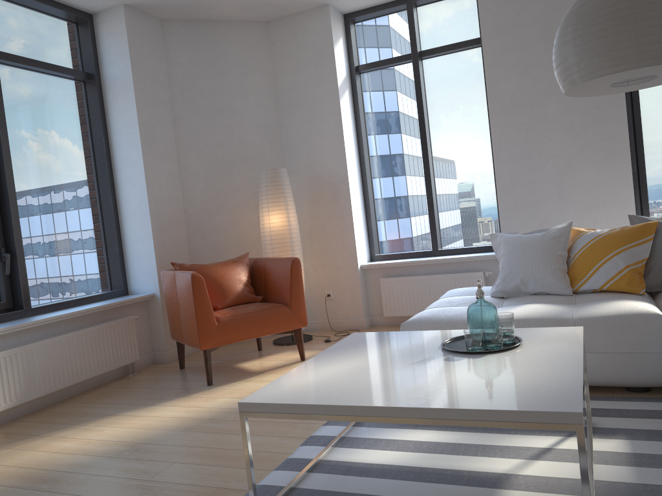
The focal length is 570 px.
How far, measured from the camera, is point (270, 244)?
16.4ft

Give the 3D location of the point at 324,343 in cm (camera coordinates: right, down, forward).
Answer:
(-6, 82, 493)

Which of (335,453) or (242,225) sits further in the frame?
(242,225)

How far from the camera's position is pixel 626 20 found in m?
2.11

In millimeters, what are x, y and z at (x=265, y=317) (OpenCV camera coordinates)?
(-476, 504, 4158)

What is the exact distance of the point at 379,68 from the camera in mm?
5516

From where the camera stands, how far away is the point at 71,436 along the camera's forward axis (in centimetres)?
319

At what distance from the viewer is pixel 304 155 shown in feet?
17.8

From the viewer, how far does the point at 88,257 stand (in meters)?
4.74

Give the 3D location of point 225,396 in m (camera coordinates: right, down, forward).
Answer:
(-0.67, 0.95, 3.65)

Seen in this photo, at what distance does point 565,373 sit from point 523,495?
468 millimetres

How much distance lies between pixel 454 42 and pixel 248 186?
231 cm

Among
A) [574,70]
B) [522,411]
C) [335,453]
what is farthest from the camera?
[335,453]

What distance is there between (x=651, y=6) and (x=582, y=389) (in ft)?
4.64

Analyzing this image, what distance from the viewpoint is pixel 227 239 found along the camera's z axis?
5.33 metres

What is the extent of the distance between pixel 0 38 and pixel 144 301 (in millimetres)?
2255

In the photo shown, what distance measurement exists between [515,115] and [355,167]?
1533 mm

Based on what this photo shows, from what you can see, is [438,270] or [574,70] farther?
[438,270]

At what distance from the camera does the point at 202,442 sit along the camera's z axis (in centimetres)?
288

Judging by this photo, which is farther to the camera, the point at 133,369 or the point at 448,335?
the point at 133,369

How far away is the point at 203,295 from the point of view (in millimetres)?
3907

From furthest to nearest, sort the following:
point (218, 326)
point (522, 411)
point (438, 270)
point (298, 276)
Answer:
point (438, 270), point (298, 276), point (218, 326), point (522, 411)

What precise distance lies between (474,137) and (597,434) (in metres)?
3.36
